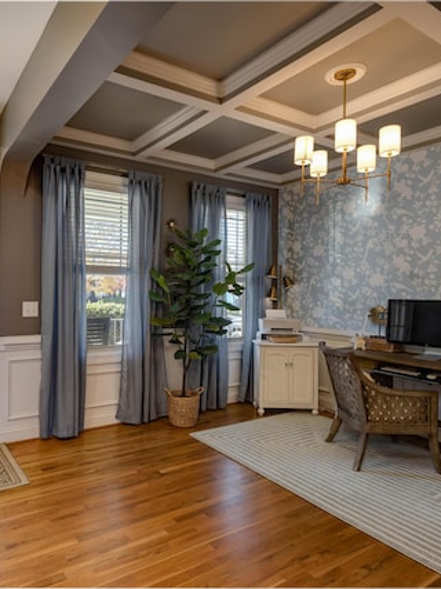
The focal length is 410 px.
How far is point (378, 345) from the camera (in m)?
3.848
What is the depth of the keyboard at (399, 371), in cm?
336.9
